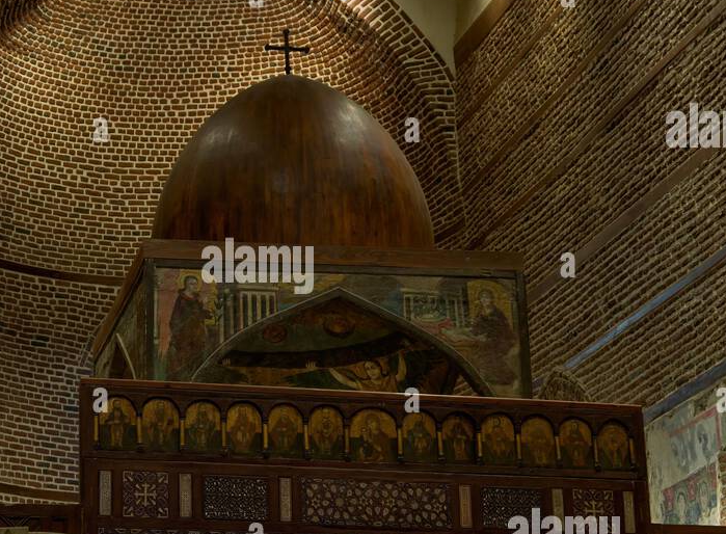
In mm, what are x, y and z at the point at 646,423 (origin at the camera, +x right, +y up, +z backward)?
(2407, -1331, -15125)

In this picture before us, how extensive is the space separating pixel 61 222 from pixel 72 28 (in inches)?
87.3

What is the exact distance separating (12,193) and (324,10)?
413 centimetres

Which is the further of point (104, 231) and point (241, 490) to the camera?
point (104, 231)

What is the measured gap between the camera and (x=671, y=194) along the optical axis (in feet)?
49.2

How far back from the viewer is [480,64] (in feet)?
63.7

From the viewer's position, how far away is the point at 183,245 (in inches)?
542

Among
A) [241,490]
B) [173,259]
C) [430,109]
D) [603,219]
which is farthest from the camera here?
[430,109]

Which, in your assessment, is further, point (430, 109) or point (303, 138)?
point (430, 109)

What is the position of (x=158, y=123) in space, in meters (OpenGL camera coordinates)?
(-2.38, 1.68, -20.48)

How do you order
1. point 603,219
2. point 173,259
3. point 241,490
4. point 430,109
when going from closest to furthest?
point 241,490 < point 173,259 < point 603,219 < point 430,109

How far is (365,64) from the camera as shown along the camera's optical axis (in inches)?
805

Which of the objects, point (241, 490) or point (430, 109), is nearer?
point (241, 490)

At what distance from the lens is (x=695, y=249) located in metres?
14.6

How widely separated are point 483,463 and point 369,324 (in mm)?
2329

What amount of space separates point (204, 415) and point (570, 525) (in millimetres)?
2631

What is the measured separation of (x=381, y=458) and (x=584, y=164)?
18.3ft

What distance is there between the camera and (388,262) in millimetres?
14012

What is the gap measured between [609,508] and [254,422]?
100 inches

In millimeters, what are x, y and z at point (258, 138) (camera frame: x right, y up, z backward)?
(-882, 1078, -14821)

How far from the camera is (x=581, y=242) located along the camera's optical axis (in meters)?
16.6

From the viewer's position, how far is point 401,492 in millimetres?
11875

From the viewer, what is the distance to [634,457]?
41.0ft
